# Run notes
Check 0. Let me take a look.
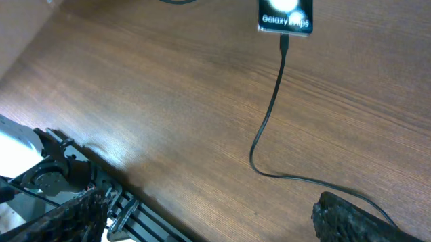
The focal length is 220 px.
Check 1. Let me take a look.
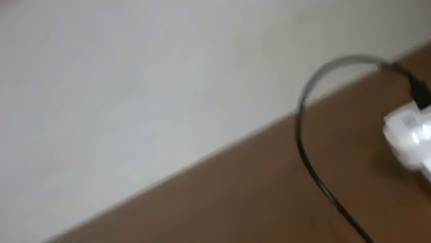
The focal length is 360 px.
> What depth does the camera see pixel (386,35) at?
0.56 m
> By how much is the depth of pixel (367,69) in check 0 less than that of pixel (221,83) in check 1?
0.21 m
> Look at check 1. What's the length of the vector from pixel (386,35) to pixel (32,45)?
0.55 m
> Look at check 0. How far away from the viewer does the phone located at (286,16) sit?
0.26 m
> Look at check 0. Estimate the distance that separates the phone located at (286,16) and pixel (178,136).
0.30 m
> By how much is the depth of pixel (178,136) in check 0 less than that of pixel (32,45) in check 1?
0.15 m
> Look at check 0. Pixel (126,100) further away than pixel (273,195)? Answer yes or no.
Yes
